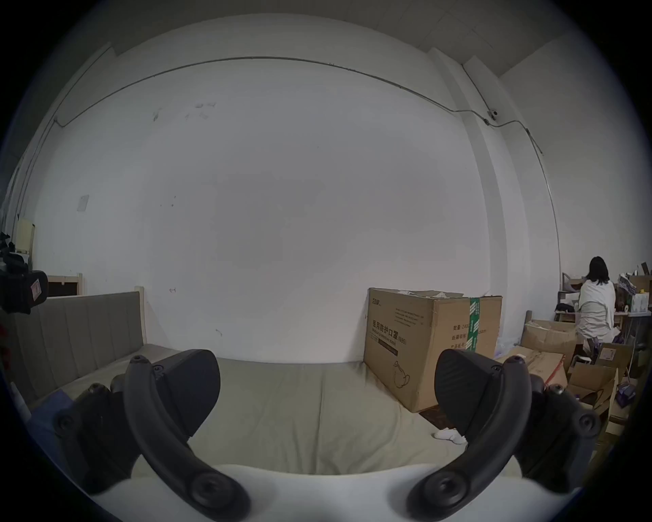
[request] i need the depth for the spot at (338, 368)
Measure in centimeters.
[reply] It's roughly 104.9 cm from the lens.
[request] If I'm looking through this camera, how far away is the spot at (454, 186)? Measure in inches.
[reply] The camera is 58.0 in from the spot at (454, 186).
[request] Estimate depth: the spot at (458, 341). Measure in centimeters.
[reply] That's 63.6 cm.
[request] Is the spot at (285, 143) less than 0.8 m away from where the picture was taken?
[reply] No.
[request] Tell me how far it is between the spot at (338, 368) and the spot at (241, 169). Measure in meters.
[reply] It's about 1.400 m.
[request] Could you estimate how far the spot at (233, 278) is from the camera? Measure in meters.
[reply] I'd say 1.053 m.
